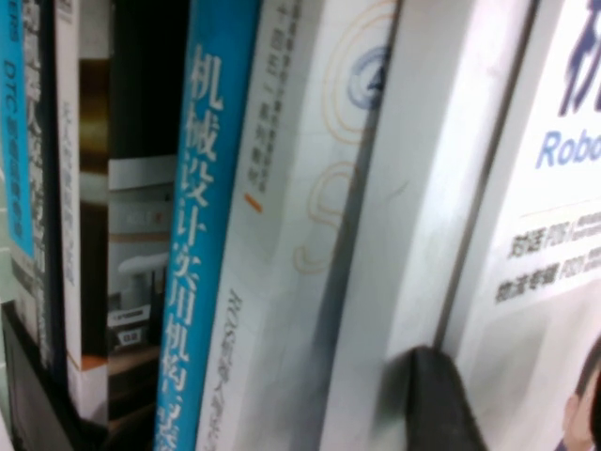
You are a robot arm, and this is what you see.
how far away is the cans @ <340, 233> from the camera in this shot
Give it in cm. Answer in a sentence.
No cans in view, so I can't say.
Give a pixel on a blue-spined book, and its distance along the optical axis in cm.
<211, 236>, 11.0 cm
